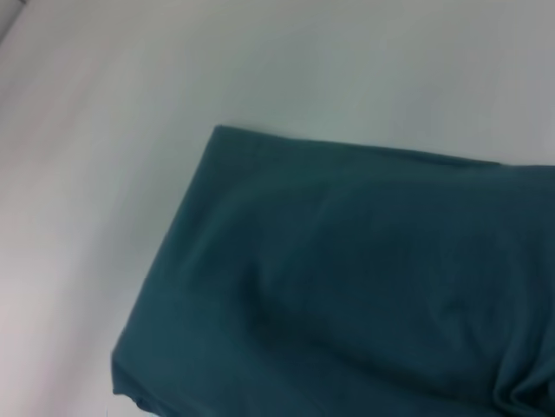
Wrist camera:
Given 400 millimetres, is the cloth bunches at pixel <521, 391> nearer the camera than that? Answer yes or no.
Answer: yes
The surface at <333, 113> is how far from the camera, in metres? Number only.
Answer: 0.392
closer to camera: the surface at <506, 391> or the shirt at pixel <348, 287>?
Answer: surface at <506, 391>
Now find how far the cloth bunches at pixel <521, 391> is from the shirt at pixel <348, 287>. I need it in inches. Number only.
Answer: 4.3
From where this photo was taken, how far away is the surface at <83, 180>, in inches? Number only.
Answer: 20.6
